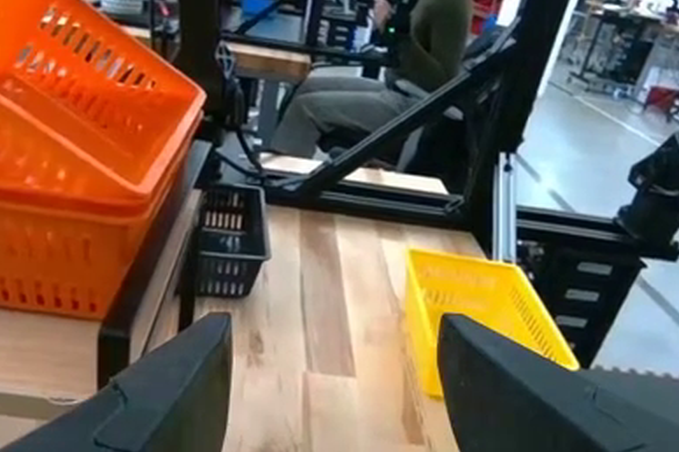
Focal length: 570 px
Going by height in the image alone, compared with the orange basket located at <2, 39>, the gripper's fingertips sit lower.
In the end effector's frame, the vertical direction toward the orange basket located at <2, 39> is up.
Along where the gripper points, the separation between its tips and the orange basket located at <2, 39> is 23.1cm.
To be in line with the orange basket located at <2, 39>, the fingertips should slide 17.0cm to the left.
